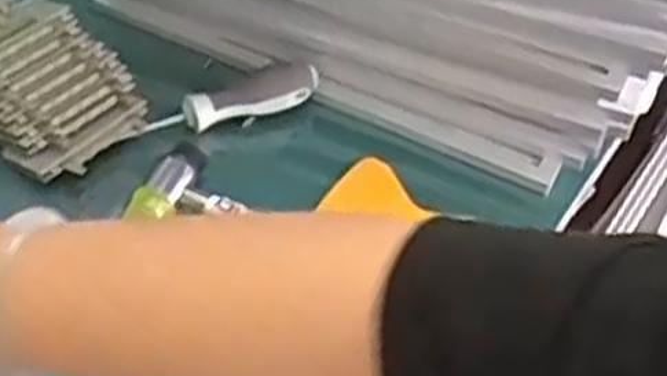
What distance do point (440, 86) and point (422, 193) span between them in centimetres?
9.3

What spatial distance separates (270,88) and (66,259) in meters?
0.335

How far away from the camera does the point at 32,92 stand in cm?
62.8

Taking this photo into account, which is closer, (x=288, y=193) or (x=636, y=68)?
(x=636, y=68)

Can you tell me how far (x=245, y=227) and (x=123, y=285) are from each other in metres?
0.052

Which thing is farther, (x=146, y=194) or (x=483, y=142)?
(x=483, y=142)

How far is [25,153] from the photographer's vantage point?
2.063ft

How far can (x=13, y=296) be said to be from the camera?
414 millimetres

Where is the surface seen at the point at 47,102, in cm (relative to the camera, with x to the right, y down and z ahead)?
(-16.8, -5.0, 63.0)

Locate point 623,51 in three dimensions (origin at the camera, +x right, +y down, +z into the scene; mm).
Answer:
(160, -75, 612)

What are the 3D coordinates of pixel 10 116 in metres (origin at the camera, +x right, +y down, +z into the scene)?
(-0.188, -0.042, 0.624)

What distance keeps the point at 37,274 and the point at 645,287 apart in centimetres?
22.2

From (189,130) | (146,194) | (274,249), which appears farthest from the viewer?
(189,130)

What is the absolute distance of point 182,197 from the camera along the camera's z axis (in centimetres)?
62.2

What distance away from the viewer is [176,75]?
74.7cm

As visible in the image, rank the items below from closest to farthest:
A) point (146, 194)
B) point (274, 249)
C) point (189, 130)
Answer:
point (274, 249), point (146, 194), point (189, 130)

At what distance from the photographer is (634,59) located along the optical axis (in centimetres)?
61.4

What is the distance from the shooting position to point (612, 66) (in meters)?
0.621

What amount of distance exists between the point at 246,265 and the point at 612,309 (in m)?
0.133

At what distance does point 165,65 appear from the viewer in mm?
744

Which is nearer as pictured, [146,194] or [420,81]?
[146,194]

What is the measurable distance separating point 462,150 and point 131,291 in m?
0.329

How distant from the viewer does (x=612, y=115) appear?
25.48 inches
